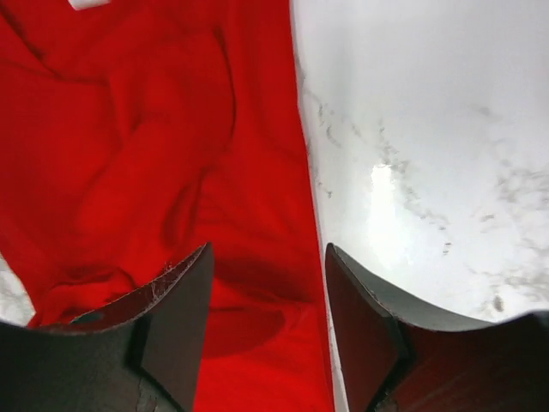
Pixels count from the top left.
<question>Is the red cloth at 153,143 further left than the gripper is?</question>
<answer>yep</answer>
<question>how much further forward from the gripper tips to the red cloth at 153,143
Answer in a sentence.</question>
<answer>The red cloth at 153,143 lies ahead of the gripper tips, along the gripper axis, by 9.4 cm.</answer>
